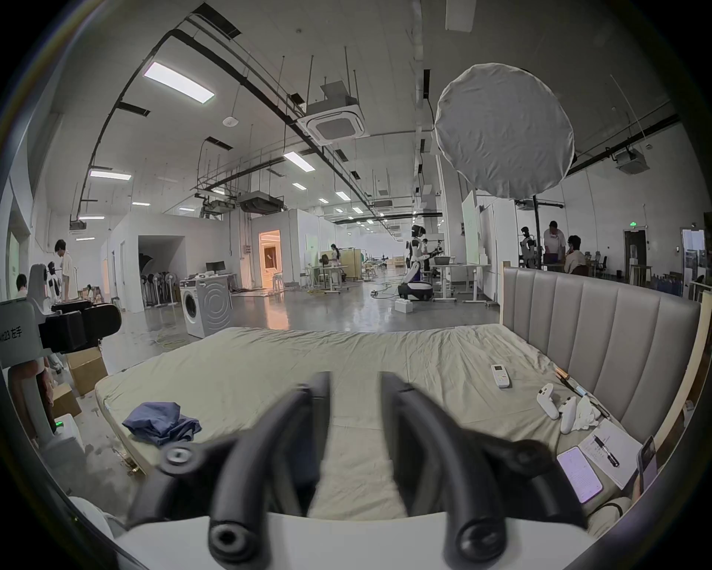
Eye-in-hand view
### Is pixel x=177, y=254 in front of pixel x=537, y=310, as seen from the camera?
nope

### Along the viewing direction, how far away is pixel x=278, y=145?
Looks like 5.63 m.

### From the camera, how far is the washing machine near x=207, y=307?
Somewhere near 2.38 m.

